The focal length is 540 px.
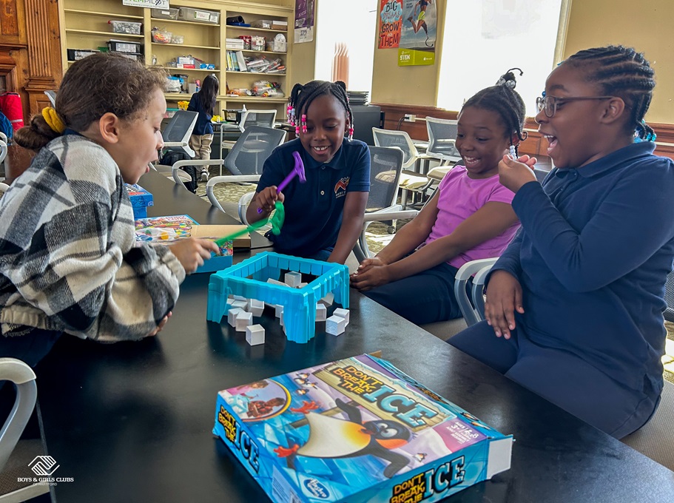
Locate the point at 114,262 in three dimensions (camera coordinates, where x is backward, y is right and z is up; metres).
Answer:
(-0.79, -0.32, -0.02)

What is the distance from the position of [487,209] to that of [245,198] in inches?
45.0

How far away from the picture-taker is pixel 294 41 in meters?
8.38

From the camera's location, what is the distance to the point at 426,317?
1.58m

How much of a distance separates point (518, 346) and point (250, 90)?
806 cm

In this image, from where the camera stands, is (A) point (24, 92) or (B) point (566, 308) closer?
(B) point (566, 308)

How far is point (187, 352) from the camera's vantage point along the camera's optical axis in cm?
88

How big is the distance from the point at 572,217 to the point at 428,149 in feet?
12.5

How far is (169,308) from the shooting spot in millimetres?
868

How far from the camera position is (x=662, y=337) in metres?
1.08

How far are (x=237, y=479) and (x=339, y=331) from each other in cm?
41

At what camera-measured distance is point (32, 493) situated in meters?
0.92

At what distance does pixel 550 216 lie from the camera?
111 cm

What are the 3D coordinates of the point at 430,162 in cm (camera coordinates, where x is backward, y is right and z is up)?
(-523, 90, 86)

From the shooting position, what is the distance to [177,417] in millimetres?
692

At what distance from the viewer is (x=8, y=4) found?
6.72 meters

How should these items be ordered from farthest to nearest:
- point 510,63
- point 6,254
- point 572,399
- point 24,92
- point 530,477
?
point 24,92
point 510,63
point 572,399
point 6,254
point 530,477

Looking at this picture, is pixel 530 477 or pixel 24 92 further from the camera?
pixel 24 92

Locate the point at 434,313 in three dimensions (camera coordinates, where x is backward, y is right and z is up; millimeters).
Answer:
(-1592, 286, -181)

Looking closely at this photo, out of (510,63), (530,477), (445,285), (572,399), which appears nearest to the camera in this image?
(530,477)

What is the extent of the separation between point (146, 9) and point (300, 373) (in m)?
7.99

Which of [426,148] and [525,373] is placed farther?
[426,148]

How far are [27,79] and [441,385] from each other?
25.7 ft
